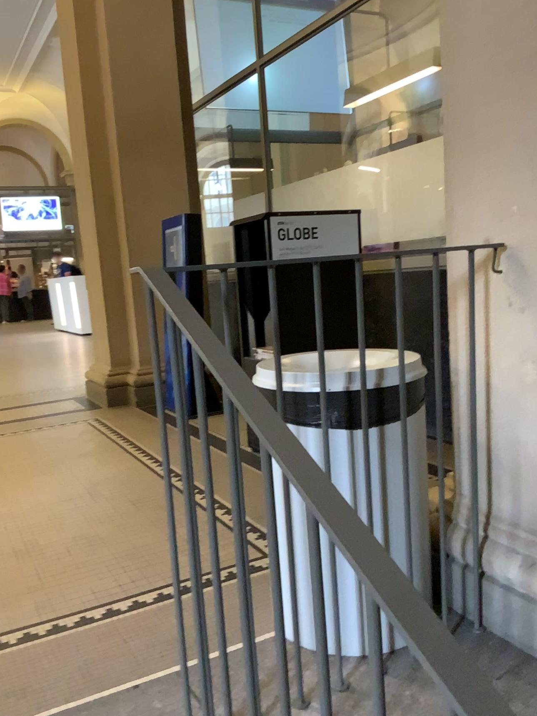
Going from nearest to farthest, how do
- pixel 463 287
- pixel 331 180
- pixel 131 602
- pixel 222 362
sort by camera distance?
1. pixel 222 362
2. pixel 463 287
3. pixel 131 602
4. pixel 331 180

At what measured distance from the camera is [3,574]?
2290mm

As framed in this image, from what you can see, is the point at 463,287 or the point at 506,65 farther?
the point at 463,287

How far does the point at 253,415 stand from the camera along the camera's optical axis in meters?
0.83

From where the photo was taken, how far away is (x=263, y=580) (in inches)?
82.0

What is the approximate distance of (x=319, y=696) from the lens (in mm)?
1072

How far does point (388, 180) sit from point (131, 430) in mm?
2289

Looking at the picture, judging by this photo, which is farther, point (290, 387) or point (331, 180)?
point (331, 180)

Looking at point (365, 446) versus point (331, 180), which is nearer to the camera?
point (365, 446)

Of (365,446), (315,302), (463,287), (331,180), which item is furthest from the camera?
(331,180)

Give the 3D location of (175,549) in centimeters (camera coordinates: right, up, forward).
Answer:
(-17, -36, 124)

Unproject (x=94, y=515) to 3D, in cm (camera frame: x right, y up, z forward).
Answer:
(-74, -67, 283)

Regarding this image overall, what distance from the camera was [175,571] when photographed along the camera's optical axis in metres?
1.21

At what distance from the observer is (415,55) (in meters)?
3.86

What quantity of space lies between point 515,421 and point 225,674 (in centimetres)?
93

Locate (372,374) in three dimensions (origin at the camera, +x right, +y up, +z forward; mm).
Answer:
(255, -41, 1645)

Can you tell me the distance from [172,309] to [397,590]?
1.96 ft

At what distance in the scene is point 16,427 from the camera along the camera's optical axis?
4.70 m

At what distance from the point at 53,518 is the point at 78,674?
1.23m

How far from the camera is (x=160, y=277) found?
1.19m

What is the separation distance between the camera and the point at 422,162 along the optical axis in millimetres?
3706

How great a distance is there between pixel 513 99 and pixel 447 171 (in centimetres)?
26

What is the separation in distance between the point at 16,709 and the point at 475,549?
4.02 feet
